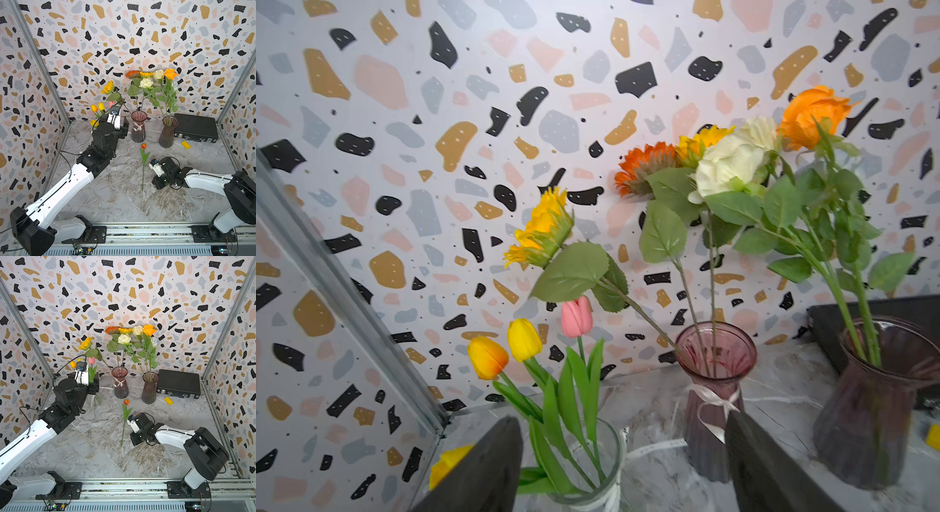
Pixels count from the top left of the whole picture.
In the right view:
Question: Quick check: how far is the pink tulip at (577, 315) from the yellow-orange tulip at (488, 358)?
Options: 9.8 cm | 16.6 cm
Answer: 9.8 cm

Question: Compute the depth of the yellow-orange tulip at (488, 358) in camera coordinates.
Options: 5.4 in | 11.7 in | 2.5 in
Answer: 11.7 in

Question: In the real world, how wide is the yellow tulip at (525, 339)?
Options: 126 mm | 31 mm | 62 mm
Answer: 31 mm

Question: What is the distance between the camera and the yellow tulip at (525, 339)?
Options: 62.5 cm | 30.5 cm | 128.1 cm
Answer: 30.5 cm

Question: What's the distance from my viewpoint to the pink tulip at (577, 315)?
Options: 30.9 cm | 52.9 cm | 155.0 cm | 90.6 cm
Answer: 30.9 cm

